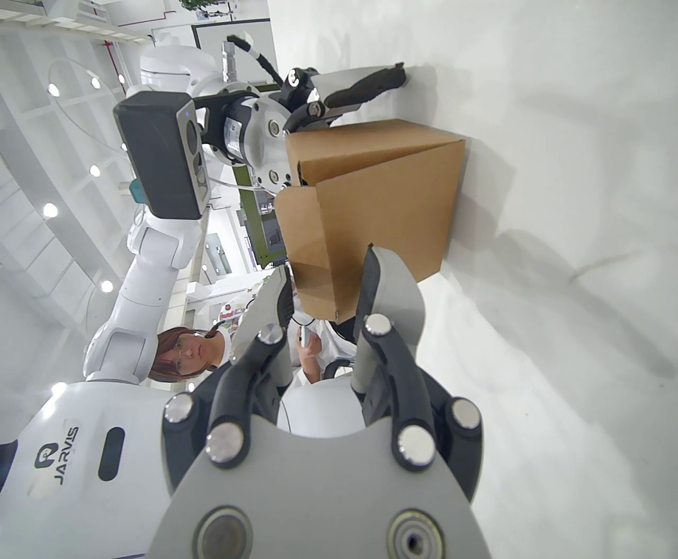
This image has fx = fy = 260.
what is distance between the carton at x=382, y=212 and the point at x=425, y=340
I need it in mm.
roughly 154mm
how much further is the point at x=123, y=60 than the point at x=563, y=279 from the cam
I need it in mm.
roughly 5215mm
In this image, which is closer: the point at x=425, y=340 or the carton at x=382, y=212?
the carton at x=382, y=212
